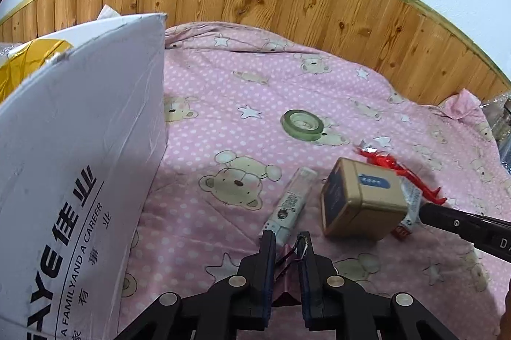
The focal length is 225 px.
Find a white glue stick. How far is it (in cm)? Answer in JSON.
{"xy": [291, 204], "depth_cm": 17.0}
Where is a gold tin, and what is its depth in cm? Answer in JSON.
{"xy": [362, 202], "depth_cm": 14.0}
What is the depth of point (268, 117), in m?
0.26
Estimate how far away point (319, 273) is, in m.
0.09
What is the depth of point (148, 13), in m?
0.28
